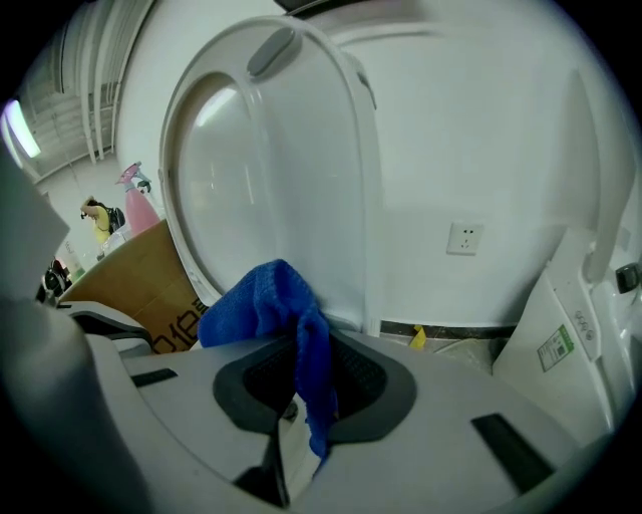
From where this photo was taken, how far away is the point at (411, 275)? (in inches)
16.1
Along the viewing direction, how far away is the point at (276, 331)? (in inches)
3.7
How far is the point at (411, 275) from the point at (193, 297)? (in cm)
59.5
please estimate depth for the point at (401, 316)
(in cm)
51.1
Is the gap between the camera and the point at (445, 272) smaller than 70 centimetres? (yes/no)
yes
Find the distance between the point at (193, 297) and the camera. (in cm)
29.9
